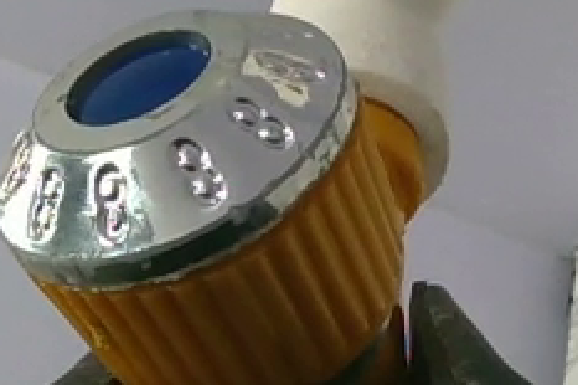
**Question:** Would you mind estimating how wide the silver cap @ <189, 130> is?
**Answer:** About 4 cm.

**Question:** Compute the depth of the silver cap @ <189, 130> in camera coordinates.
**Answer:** About 9 cm.

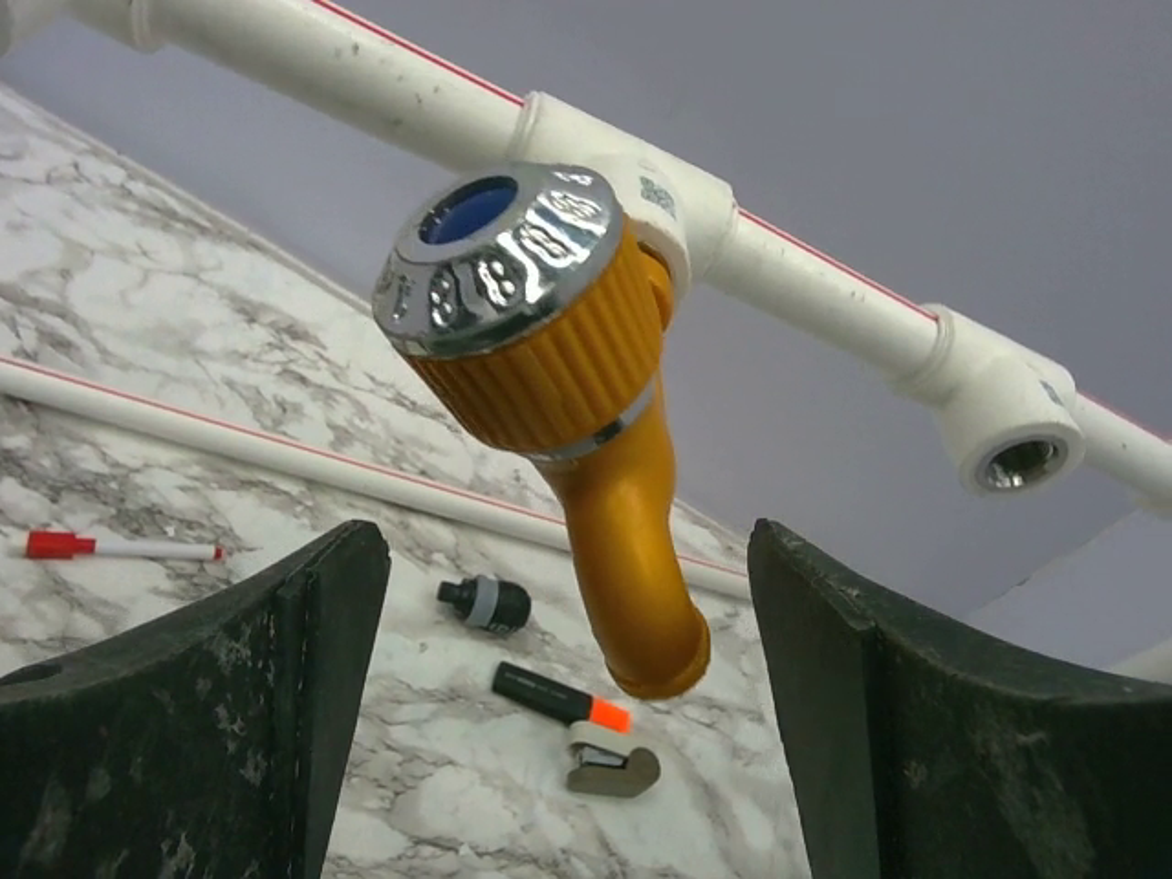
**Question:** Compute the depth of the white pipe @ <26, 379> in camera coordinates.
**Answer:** About 46 cm.

